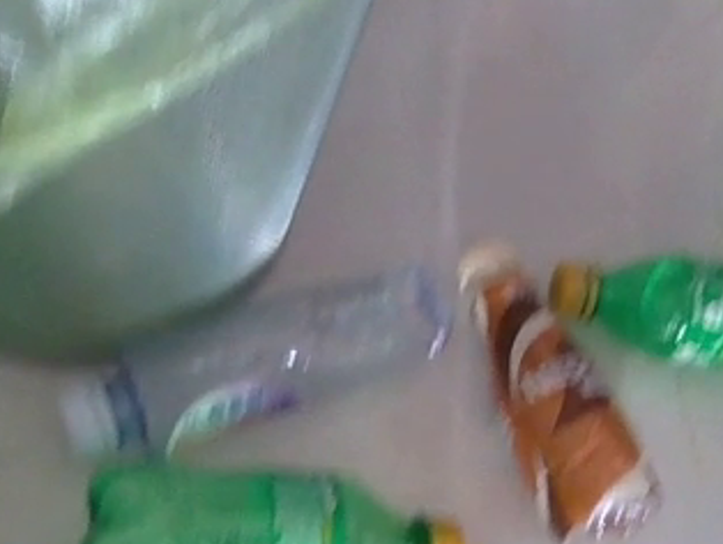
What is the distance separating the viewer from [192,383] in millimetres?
392

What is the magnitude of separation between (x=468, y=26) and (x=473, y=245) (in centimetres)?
17.9

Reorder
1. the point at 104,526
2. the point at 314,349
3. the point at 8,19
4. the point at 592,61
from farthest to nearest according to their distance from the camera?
the point at 592,61, the point at 314,349, the point at 104,526, the point at 8,19

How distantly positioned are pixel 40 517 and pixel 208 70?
23.5 centimetres

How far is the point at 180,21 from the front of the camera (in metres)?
0.23

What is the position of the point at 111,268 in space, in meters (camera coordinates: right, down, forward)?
(-0.095, -0.001, 0.358)

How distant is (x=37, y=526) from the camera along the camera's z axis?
0.40 m

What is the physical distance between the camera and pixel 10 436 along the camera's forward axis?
41.3 centimetres

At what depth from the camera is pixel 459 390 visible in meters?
0.47

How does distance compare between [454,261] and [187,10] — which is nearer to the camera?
[187,10]

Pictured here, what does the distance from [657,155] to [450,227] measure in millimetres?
168

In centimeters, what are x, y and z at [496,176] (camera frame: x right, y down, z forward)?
(8.3, -5.8, 55.2)

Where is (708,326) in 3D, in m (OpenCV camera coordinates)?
(0.182, 0.028, 0.459)

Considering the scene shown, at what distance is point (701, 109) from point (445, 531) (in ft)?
1.25

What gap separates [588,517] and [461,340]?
12.8 cm

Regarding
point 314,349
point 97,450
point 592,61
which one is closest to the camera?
point 97,450

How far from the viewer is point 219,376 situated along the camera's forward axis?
0.40m

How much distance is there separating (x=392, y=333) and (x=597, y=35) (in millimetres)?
323

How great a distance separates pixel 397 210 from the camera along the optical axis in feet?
1.71

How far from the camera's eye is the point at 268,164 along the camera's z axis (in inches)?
13.97

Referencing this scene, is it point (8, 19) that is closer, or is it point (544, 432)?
point (8, 19)

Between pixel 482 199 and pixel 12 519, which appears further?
pixel 482 199

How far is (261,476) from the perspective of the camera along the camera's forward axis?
0.38 meters
